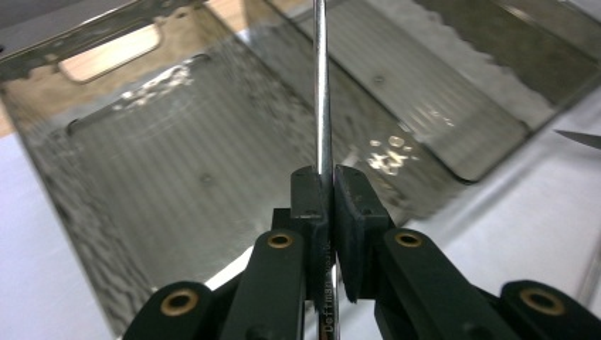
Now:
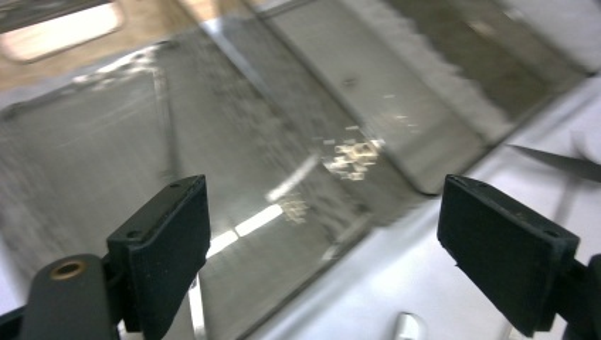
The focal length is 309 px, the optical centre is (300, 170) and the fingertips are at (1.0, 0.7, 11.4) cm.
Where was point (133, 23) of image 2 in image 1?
[171, 40]
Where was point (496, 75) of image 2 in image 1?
[535, 59]
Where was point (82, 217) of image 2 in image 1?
[134, 218]
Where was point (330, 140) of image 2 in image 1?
[365, 136]
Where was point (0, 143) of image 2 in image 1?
[62, 157]
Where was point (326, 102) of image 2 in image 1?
[359, 98]
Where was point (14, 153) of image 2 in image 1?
[74, 165]
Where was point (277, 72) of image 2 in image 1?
[308, 73]
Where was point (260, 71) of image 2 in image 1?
[292, 73]
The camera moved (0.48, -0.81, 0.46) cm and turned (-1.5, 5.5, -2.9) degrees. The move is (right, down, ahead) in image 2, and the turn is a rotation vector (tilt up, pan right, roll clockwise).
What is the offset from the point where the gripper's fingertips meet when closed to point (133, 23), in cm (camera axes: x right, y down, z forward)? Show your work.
Match in image 1: (171, 40)
Lens distortion: small
Corrected for the turn = (171, 40) rotated by (1.5, -5.5, 2.9) degrees = (140, 17)
Parallax in x = 140 - 133 = 7 px, too small to triangulate
Depth by eye: about 26.9 cm
Right of the camera: about -14.7 cm
Down from the camera: about -13.0 cm
Offset = (right, down, depth) - fingertips = (-14.7, -13.0, 26.9) - (1.0, 0.7, 11.4) = (-15.7, -13.7, 15.5) cm
Between the fingers? no
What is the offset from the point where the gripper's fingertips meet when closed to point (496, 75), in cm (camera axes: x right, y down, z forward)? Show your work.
Match in image 1: (535, 59)
Lens distortion: small
Corrected for the turn = (535, 59) rotated by (1.5, -5.5, 2.9) degrees = (498, 68)
Parallax in y = 68 - 75 = -7 px, too small to triangulate
Depth by eye: about 28.0 cm
Right of the camera: about 18.0 cm
Down from the camera: about -8.7 cm
Offset = (right, down, depth) - fingertips = (18.0, -8.7, 28.0) - (1.0, 0.7, 11.4) = (17.0, -9.4, 16.6) cm
Between the fingers? no
